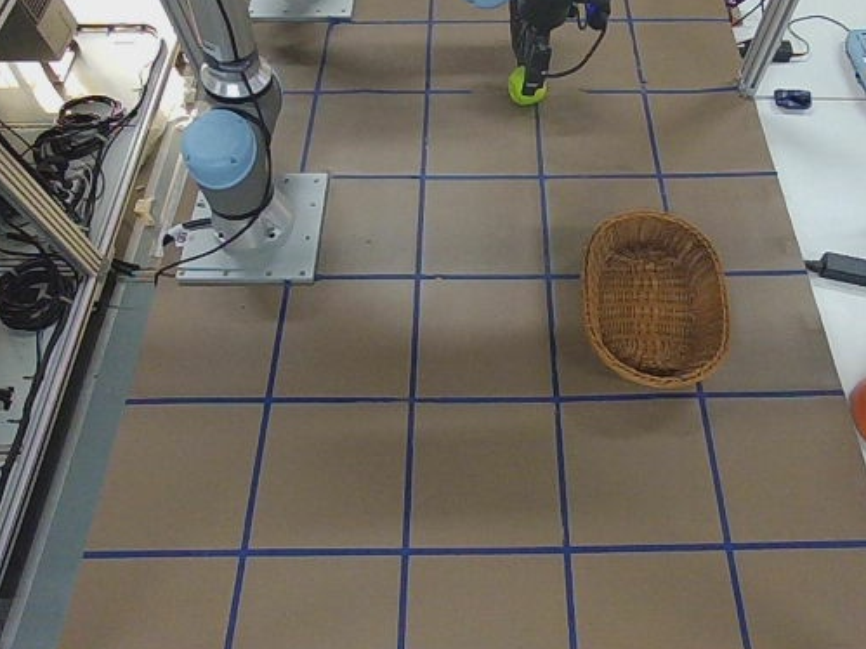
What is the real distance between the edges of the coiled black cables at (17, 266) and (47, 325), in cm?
23.4
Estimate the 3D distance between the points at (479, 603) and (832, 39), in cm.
158.4
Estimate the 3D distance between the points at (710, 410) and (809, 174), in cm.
66.9
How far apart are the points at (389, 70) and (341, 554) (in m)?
1.041
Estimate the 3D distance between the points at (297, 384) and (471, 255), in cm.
39.0
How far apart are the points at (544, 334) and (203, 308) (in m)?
0.611
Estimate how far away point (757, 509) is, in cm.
97.3
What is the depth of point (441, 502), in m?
0.983
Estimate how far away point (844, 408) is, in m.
1.049
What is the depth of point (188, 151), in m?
1.022
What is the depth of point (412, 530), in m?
0.963
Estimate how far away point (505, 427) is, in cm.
103.7
